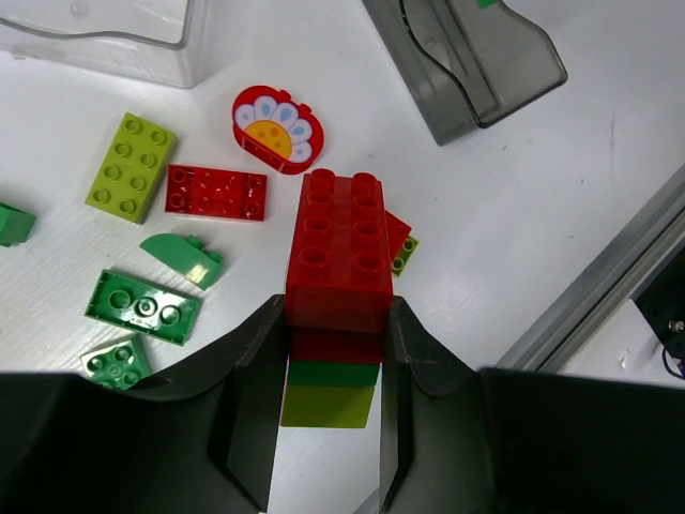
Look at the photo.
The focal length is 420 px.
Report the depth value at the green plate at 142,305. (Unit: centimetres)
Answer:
27.5
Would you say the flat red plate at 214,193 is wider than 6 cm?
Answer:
No
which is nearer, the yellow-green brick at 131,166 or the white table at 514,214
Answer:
yellow-green brick
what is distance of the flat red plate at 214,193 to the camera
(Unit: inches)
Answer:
10.8
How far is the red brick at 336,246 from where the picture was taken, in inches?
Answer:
5.3
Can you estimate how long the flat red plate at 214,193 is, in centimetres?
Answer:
6.3
